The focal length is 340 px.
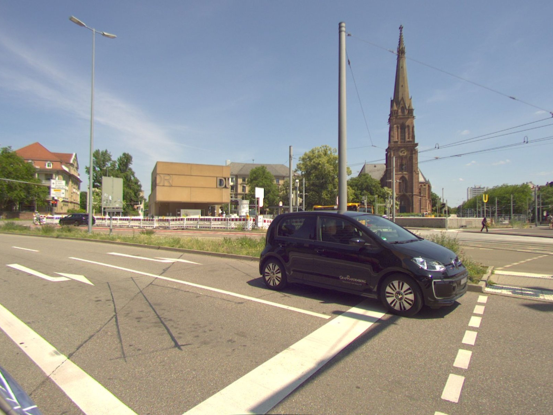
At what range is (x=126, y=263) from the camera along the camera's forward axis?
33.2 feet

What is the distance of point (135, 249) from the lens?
45.9 feet

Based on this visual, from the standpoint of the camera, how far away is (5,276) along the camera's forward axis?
824cm

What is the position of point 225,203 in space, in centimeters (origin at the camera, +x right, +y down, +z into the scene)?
(-663, -51, 4458)

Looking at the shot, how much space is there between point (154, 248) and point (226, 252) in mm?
3637

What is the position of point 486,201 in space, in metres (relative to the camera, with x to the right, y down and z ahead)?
(28.07, -0.76, 46.26)

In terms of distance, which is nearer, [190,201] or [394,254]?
[394,254]

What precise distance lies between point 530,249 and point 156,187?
36723mm

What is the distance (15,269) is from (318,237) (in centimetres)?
841

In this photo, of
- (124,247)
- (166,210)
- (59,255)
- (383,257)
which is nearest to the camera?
(383,257)

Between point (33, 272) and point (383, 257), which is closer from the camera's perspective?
point (383, 257)

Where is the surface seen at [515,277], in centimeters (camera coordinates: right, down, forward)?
(553, 158, 800)

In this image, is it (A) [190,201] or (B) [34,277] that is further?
(A) [190,201]

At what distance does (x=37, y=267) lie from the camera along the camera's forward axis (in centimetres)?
950

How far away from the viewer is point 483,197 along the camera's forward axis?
4600 cm

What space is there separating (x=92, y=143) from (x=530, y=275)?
70.4 feet

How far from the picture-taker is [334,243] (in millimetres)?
6372

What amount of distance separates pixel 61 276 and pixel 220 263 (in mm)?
3918

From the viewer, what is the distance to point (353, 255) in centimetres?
531

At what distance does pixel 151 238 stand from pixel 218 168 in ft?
86.4

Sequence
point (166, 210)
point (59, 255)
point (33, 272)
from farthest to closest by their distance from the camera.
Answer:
point (166, 210) → point (59, 255) → point (33, 272)

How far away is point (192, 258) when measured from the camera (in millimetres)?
11194

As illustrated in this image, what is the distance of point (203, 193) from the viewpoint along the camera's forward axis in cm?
4352
